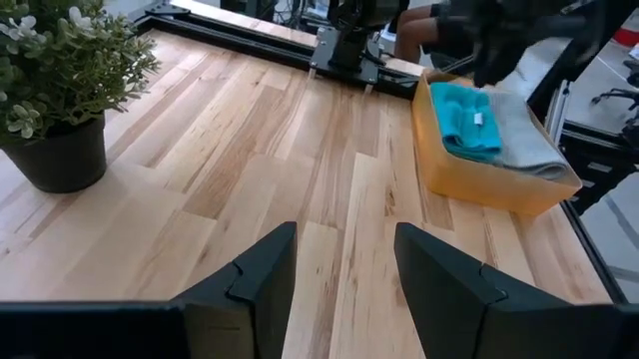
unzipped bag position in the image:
unzipped bag not visible
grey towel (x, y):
column 523, row 140
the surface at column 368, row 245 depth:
35.2 cm
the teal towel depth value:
46.8 cm
